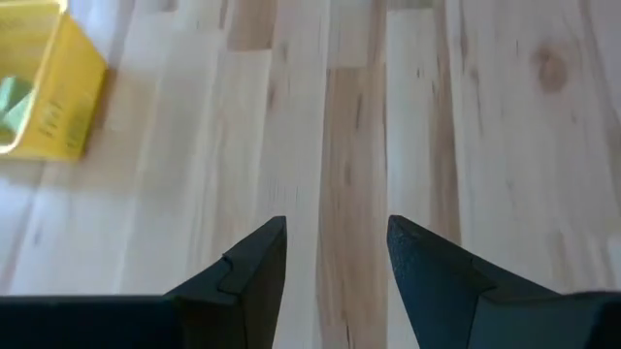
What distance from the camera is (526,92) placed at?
0.211m

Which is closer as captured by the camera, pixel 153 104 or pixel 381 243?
pixel 381 243

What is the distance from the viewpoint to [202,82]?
252 millimetres

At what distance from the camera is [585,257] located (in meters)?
0.179

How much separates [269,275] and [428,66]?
0.206 m

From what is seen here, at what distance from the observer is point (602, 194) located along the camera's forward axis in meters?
0.187

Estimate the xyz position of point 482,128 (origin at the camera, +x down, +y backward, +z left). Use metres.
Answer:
(-0.033, -0.208, -0.113)

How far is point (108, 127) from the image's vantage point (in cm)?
25.4

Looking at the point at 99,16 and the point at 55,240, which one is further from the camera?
the point at 99,16

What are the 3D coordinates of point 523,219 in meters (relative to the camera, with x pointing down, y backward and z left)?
(0.026, -0.190, -0.128)

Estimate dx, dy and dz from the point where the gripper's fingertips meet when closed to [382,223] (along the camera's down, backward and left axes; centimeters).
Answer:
(1.0, -9.2, -3.5)

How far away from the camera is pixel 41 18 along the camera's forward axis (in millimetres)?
231

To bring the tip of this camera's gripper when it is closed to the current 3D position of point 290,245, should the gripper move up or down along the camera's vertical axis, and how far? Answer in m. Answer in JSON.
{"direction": "down", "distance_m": 0.026}

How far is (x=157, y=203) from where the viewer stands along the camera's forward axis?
0.750 feet

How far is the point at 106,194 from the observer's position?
23.7cm

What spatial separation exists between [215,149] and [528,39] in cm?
23.9

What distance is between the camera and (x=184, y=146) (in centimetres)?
23.8

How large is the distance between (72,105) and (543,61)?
34.0 cm

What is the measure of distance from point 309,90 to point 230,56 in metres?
0.075

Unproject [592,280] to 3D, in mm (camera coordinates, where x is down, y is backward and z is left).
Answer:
(58, -176, -158)

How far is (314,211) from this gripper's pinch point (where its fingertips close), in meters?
0.101

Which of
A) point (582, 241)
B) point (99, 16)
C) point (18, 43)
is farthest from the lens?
point (99, 16)

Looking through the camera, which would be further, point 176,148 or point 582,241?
point 176,148

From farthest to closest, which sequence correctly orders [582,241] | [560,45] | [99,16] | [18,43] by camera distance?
[99,16] > [18,43] > [560,45] > [582,241]

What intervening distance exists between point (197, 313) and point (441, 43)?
0.249 meters

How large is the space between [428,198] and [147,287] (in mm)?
197

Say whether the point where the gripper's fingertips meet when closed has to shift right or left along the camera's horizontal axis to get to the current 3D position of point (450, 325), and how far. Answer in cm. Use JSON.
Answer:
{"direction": "right", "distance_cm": 2.0}
